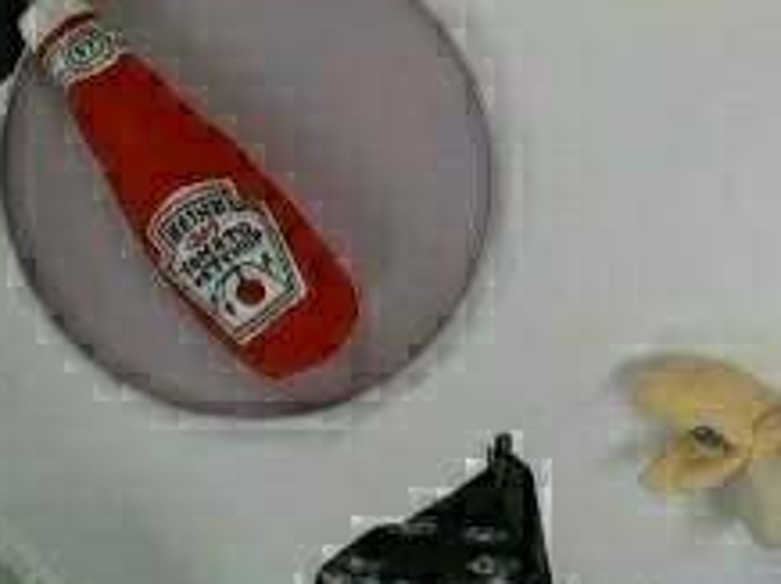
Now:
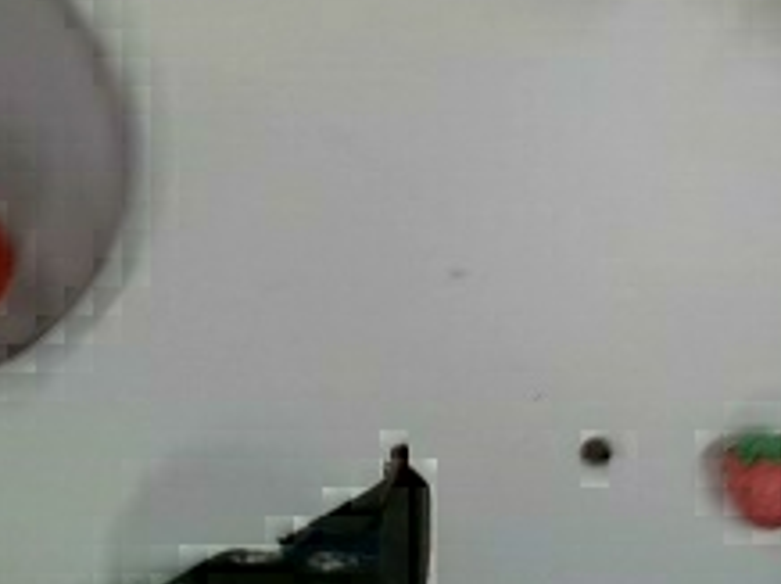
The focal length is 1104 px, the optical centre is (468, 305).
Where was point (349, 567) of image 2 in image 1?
on the gripper
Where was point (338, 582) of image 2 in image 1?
on the gripper
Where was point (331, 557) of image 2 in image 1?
on the gripper
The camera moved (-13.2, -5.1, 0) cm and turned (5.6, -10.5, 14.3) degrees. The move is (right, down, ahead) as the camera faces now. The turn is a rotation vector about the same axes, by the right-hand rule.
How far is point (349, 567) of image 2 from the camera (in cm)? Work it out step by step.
Same point in image 1: it moves with the camera, so can't triangulate
Depth ≈ 12.1 cm
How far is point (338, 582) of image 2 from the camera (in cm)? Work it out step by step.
Same point in image 1: it moves with the camera, so can't triangulate
Depth ≈ 11.8 cm
